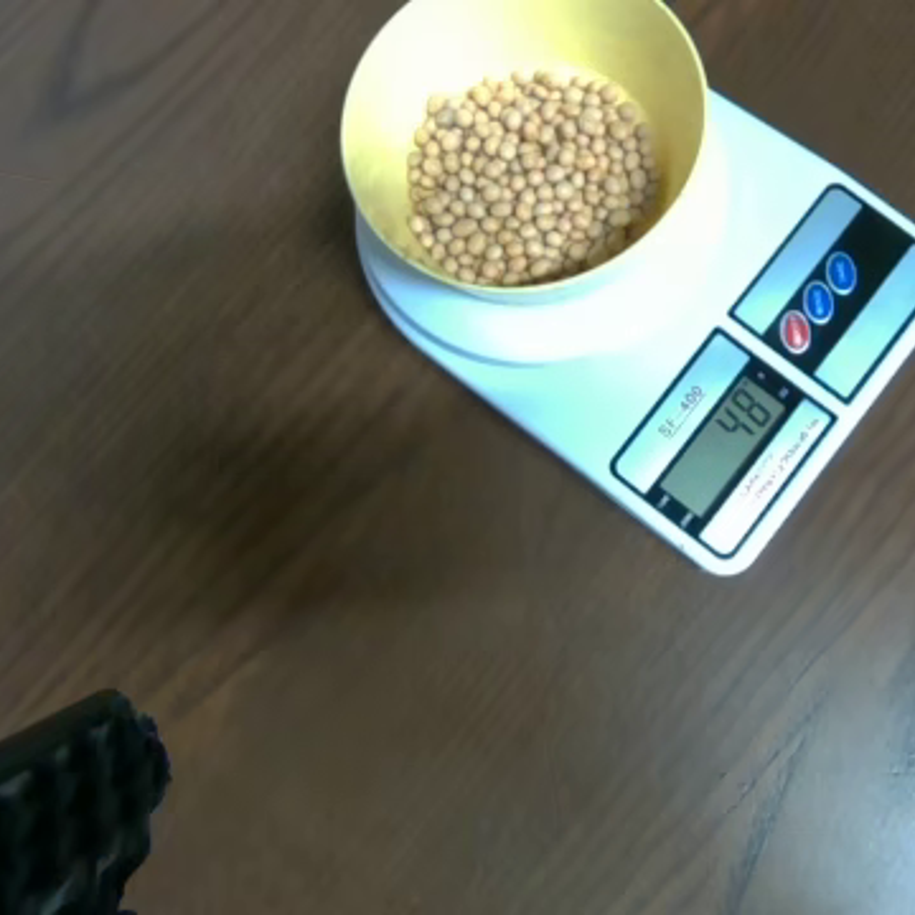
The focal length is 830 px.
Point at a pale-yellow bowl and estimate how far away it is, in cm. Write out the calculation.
Location: (451, 41)
Edge pixels: (344, 152), (700, 152)
Size in the image = 700 - 344 = 356 px
Real size ≈ 11.7 cm
Distance from the camera = focal length · real size / size in the image = 830 · 11.7 / 356 = 27.3 cm
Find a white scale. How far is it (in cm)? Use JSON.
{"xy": [692, 390], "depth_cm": 30.3}
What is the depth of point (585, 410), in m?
0.304
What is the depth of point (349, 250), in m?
0.353
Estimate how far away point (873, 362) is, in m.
0.302
